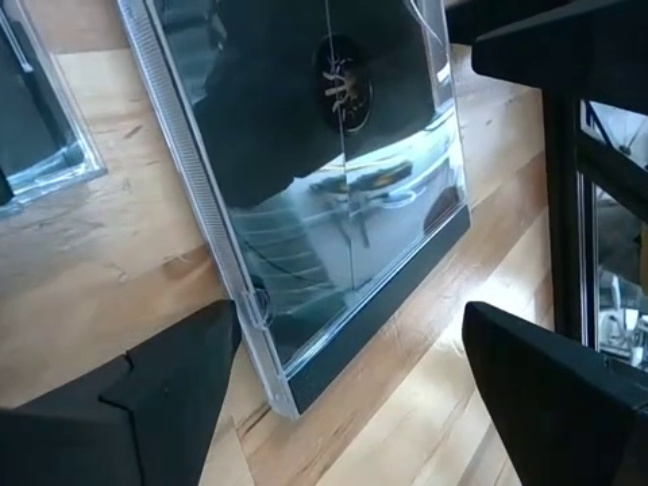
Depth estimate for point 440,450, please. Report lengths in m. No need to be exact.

About 0.19 m.

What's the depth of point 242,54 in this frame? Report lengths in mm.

102 mm or so.

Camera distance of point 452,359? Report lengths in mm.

191 mm or so.

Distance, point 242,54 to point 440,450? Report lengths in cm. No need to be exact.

17 cm

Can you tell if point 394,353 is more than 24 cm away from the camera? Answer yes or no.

no

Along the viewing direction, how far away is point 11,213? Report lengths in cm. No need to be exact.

7 cm or so.

